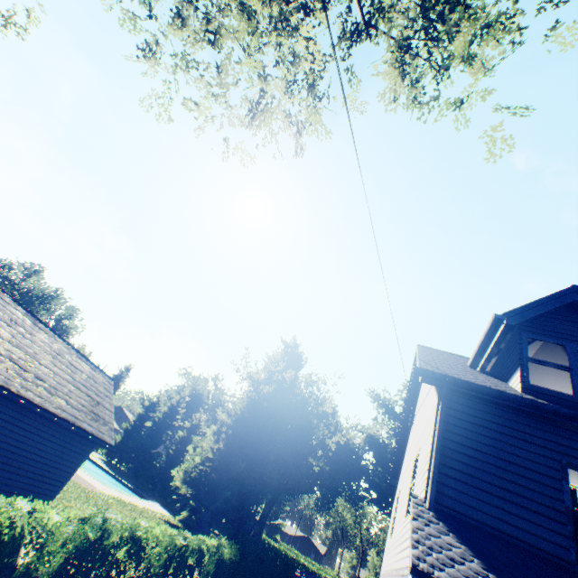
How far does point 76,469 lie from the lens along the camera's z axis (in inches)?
461

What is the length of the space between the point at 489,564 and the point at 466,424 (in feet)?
7.64

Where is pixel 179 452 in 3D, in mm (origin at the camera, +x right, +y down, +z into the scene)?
(-16860, 25187, 44406)

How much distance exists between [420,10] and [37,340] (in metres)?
15.3

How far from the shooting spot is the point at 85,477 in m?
24.9

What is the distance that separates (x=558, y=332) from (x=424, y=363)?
11.0 feet

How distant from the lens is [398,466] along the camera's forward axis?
45.2 feet

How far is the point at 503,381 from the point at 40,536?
42.1ft

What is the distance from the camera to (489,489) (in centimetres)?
518

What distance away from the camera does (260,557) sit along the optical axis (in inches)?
973

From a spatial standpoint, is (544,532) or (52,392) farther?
(52,392)

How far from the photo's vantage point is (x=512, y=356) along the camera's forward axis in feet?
24.2

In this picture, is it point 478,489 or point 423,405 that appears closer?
point 478,489

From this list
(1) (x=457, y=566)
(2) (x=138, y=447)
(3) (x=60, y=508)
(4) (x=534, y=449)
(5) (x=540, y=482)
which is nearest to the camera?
(1) (x=457, y=566)

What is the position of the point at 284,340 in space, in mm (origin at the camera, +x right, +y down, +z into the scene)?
(-739, 7727, 43000)

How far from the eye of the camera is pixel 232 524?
1284 inches

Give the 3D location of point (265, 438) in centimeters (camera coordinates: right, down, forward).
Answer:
(-273, 1771, 3425)

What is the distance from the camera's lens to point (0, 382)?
8750 mm

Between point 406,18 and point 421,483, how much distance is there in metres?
9.53

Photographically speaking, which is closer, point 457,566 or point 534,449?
point 457,566

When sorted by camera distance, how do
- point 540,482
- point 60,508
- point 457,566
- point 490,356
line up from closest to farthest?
point 457,566 → point 540,482 → point 490,356 → point 60,508

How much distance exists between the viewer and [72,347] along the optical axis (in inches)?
515

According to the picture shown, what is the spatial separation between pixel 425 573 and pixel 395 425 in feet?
171
